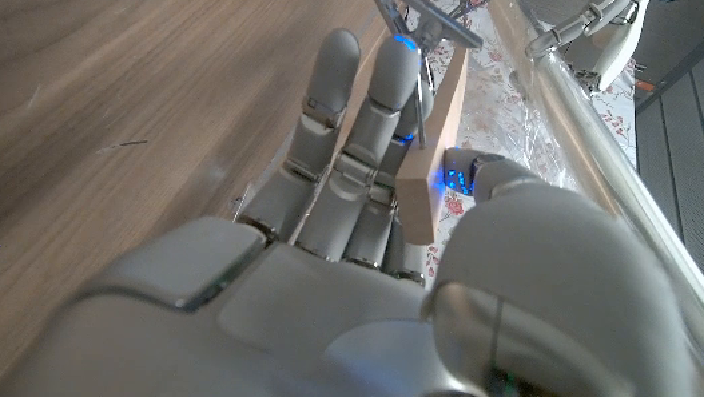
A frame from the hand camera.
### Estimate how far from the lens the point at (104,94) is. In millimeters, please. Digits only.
220

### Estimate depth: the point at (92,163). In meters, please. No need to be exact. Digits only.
0.23

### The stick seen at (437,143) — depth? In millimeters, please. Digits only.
124

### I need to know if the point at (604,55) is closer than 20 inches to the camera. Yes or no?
Yes.

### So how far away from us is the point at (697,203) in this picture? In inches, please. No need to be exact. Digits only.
49

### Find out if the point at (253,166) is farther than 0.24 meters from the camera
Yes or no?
Yes.

